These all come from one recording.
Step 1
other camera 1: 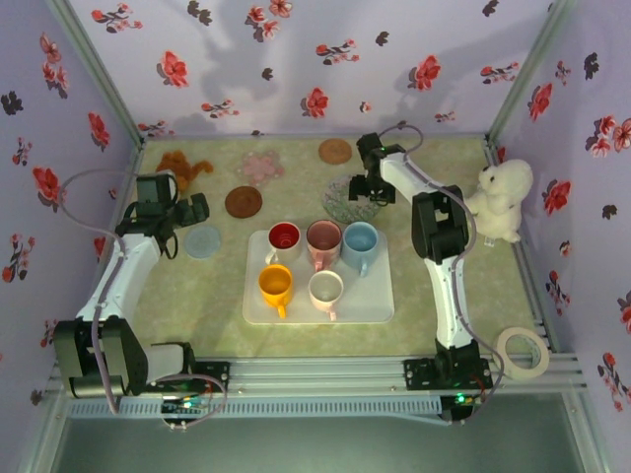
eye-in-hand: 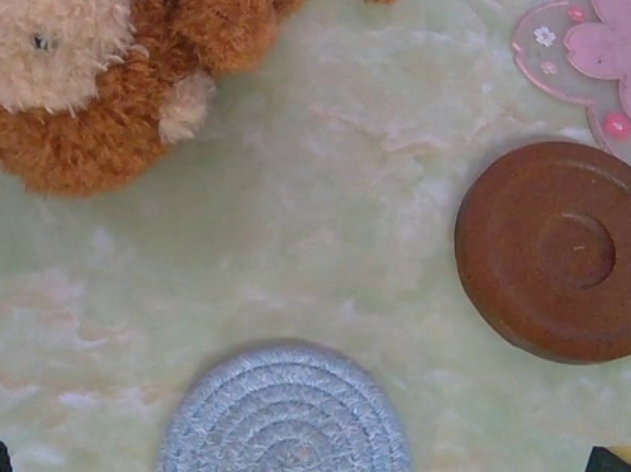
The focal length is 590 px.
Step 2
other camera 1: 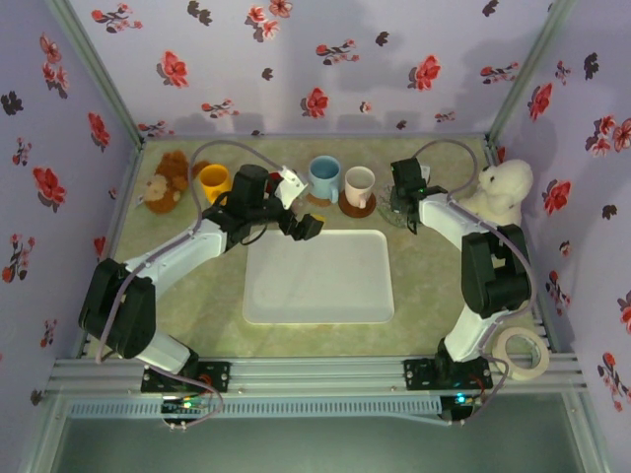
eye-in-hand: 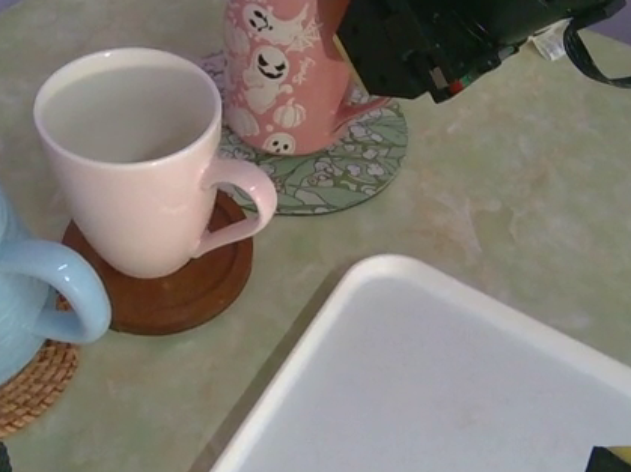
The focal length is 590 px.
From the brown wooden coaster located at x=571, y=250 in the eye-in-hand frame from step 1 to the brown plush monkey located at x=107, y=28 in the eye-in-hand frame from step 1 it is 22.6 cm.
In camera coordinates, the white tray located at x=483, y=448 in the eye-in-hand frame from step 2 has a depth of 29.5 cm.
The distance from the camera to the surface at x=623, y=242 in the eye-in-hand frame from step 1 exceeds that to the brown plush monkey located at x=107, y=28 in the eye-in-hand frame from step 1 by 8.3 cm.
